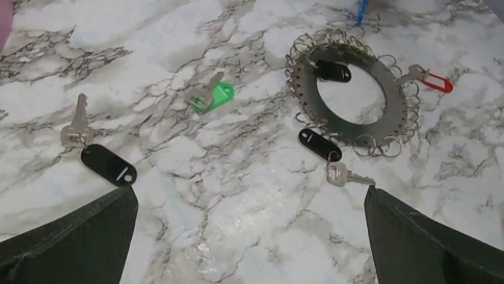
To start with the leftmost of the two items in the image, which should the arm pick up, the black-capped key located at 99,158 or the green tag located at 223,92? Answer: The black-capped key.
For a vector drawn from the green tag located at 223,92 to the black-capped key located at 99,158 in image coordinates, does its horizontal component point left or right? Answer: Left.
